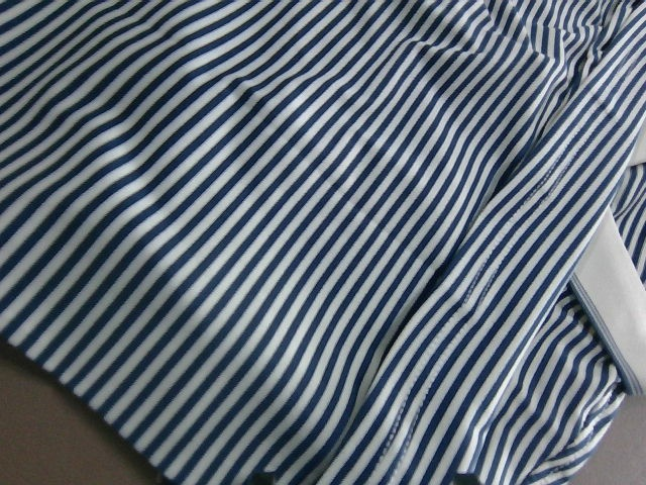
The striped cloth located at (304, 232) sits 0.186 meters from the camera.
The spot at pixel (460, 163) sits 0.221 meters from the camera.
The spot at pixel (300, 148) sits 0.193 meters from the camera.
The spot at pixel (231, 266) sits 0.172 meters from the camera.
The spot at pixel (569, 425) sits 0.200 meters from the camera.
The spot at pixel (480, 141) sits 0.230 meters from the camera.
